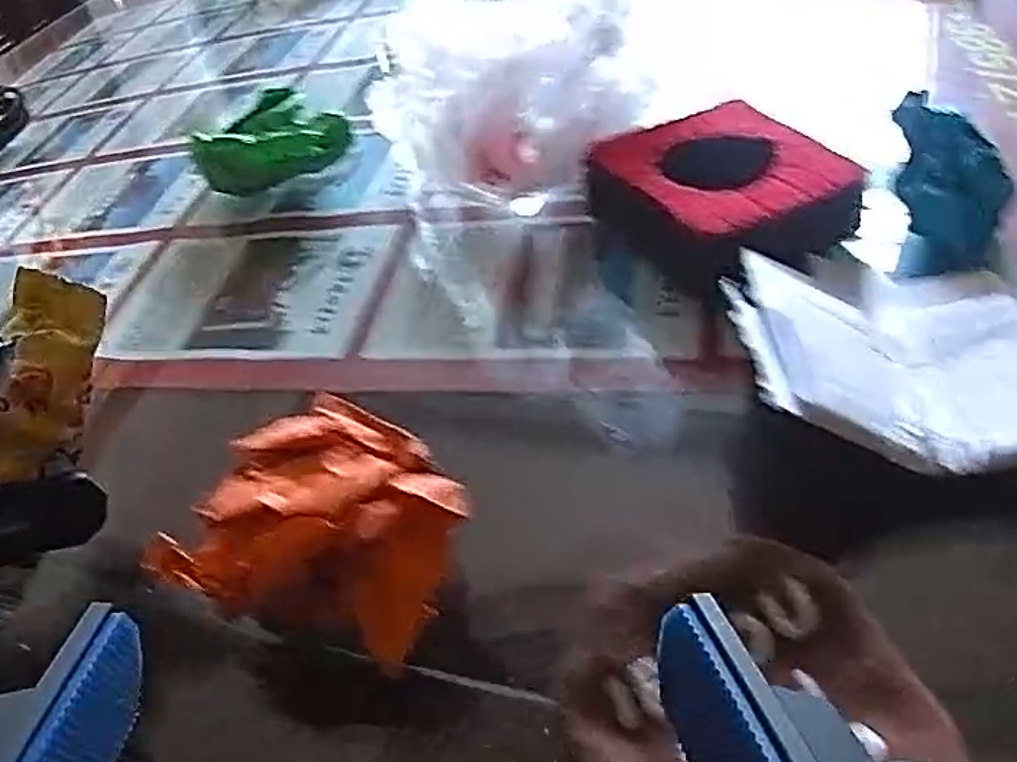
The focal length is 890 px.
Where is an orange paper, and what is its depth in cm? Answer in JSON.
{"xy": [329, 525], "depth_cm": 16.3}
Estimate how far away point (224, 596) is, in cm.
17.2
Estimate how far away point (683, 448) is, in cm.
20.6
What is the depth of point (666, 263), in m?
0.24
